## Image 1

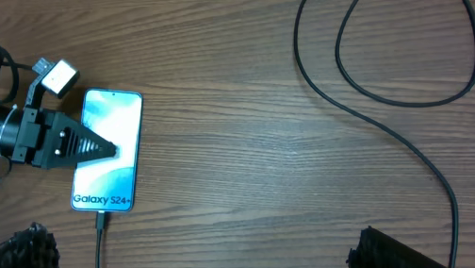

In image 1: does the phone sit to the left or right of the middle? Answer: left
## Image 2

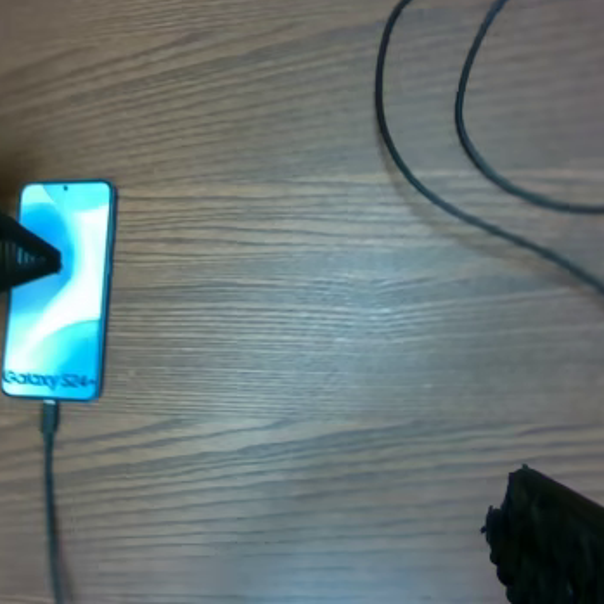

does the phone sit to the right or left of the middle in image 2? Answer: left
